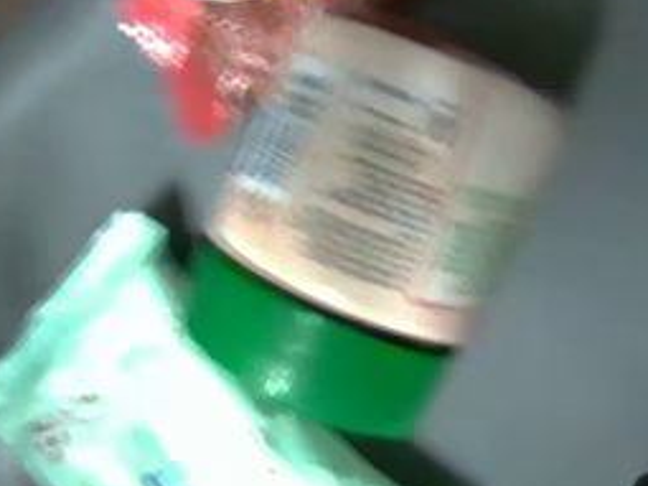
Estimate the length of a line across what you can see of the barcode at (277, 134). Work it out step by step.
Physical size ≈ 3.0 cm
Opposite edges: (254, 189), (310, 58)
Apparent size = √((310 - 254)² + (189 - 58)²) = 142 px
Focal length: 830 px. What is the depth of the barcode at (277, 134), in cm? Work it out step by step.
Distance from the camera = focal length × physical size / apparent size = 830 × 3.0 / 142 = 17.5 cm
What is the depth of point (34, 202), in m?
0.26
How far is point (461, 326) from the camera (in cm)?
18.1
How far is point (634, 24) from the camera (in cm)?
21.2
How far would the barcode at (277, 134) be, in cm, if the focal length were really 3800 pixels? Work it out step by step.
Distance from the camera = focal length × physical size / apparent size = 3800 × 3.0 / 142 = 80.3 cm
